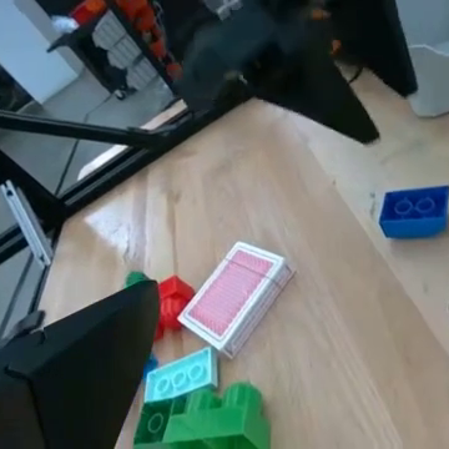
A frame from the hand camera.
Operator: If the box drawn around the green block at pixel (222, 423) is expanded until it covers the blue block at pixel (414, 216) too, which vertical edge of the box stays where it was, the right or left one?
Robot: left
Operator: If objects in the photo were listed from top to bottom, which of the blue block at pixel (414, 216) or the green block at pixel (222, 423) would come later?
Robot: the green block
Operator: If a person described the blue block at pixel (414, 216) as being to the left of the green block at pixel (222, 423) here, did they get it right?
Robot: no
